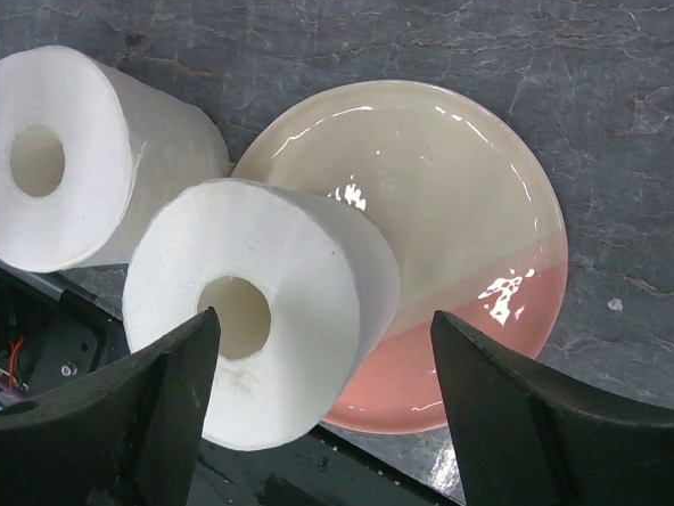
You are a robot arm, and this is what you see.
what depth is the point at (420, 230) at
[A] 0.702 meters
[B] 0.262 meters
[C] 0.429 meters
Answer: B
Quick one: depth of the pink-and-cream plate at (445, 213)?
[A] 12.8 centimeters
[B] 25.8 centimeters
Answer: B
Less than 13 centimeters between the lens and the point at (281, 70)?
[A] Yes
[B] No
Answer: B
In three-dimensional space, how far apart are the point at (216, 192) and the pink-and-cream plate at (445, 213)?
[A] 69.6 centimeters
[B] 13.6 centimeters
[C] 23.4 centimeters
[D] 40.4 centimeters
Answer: B
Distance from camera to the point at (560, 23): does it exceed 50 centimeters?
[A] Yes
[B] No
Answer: B
